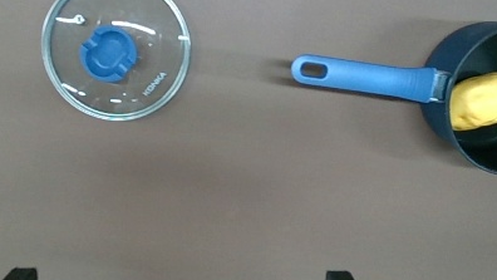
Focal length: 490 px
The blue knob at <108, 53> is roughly 5.4 cm across.
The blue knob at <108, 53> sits 52.4 cm from the camera.
